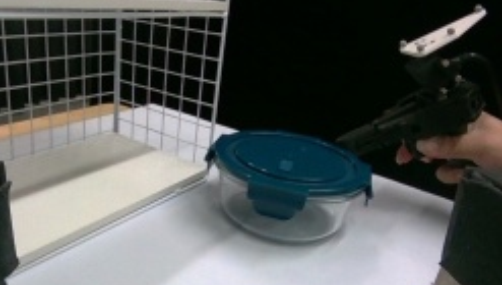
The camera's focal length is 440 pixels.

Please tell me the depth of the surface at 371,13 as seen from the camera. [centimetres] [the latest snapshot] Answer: 122.9
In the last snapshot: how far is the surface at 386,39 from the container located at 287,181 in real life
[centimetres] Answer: 93.7
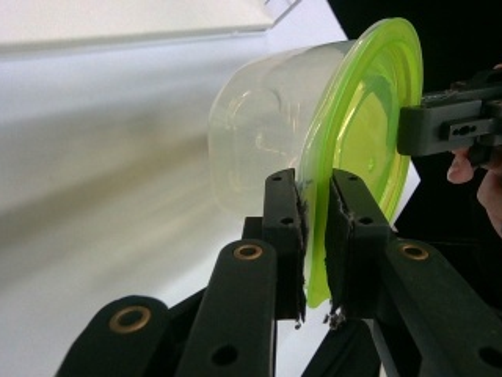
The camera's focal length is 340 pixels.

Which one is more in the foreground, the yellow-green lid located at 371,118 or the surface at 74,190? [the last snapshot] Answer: yellow-green lid located at 371,118
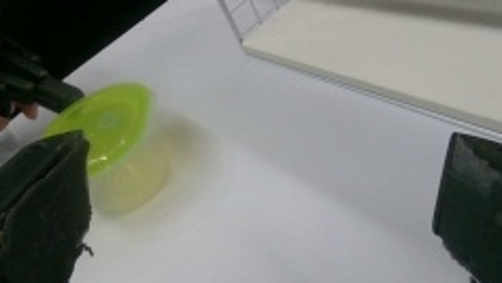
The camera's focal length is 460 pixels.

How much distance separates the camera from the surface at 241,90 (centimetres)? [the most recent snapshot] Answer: 41.2
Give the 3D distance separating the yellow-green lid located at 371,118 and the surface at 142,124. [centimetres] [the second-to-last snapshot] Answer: 14.0
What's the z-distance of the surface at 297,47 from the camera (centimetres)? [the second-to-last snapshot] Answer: 37.4
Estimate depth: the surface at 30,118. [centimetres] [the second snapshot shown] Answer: 17.9
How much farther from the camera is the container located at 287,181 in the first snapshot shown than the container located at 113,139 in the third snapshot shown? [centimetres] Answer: 5.4
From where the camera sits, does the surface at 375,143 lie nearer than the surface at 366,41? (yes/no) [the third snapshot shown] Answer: Yes.
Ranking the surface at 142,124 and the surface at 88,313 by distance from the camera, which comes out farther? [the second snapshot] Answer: surface at 142,124
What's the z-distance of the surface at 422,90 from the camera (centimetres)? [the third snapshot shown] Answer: 31.2
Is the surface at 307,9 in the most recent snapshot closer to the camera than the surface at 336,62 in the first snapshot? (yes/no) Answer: Yes.
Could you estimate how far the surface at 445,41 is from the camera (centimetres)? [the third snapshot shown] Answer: 33.5
